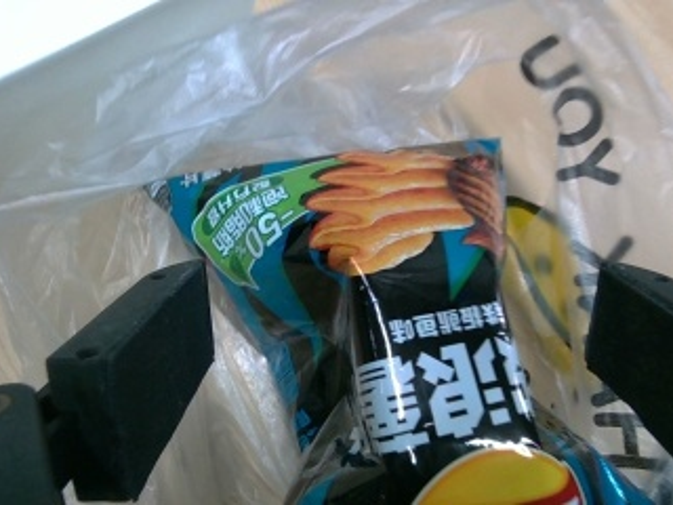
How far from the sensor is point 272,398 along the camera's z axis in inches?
8.32

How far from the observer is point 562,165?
21.7 centimetres

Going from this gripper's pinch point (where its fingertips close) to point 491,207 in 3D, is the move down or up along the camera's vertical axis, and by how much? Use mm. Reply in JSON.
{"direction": "up", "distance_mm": 23}

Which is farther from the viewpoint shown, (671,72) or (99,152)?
(671,72)

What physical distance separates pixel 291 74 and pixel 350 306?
79mm

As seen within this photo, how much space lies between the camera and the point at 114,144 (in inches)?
5.94

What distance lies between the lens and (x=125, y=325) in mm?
71

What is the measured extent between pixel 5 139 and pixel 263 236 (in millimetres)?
106

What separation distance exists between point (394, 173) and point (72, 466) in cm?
12.9

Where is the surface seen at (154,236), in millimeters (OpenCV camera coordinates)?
(-80, -7, 206)

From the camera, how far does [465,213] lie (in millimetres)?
151

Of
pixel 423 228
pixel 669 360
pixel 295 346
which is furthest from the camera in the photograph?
pixel 295 346

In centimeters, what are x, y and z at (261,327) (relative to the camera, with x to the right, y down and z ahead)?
(-3.0, 3.1, 19.0)

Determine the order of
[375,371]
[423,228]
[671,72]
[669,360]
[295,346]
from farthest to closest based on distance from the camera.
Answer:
[671,72] → [295,346] → [423,228] → [375,371] → [669,360]

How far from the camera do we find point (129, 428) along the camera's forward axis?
0.223ft

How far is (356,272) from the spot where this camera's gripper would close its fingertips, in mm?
19

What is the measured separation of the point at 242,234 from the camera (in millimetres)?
162

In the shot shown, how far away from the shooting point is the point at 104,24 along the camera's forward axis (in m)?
0.15

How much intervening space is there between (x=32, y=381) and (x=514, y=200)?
245 mm

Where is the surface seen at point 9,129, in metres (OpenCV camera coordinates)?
(-0.116, -0.044, 0.168)

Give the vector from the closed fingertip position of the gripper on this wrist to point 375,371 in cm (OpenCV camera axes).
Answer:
(-0.4, 2.5, 0.8)

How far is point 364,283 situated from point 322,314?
0.04 m

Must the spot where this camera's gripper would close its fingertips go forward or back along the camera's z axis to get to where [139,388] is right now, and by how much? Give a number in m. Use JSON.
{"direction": "back", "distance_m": 0.041}

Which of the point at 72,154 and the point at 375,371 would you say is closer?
the point at 375,371

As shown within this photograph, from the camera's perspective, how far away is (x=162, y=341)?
0.256ft

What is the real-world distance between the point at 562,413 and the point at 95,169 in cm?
23.3
